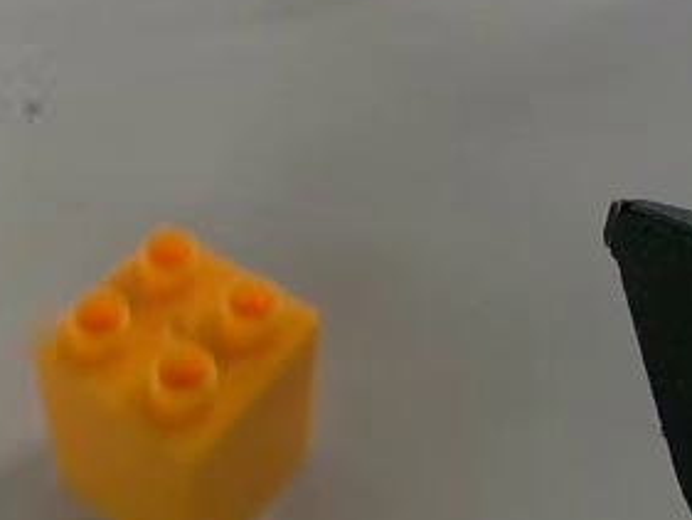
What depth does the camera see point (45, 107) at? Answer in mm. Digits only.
240
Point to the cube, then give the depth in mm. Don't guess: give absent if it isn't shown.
(178, 398), 138 millimeters
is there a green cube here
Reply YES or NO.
NO
